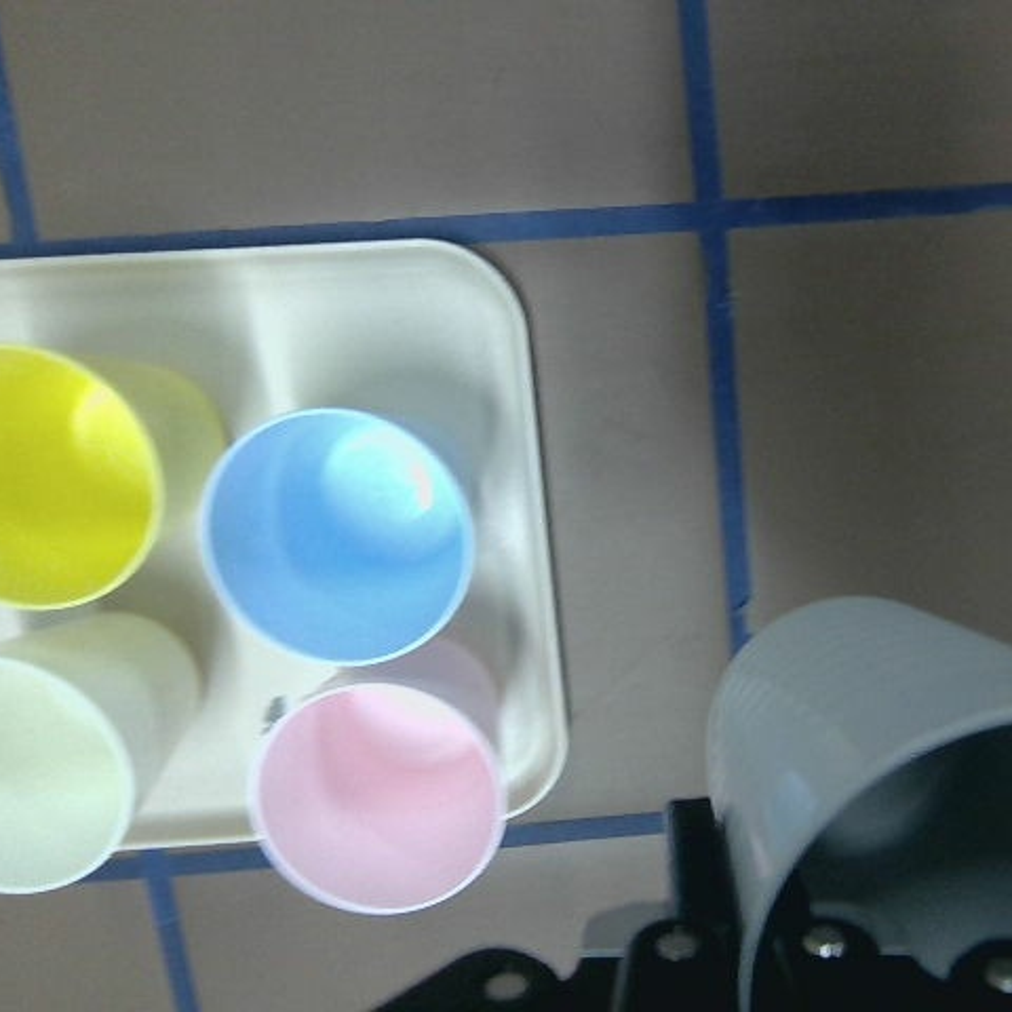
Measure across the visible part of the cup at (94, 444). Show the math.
Actual size ≈ 6.9 cm
Endpoints: (94, 359), (94, 597)
Apparent size = 597 − 359 = 238 px
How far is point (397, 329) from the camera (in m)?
0.348
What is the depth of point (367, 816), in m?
0.321
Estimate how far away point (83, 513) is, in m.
0.309
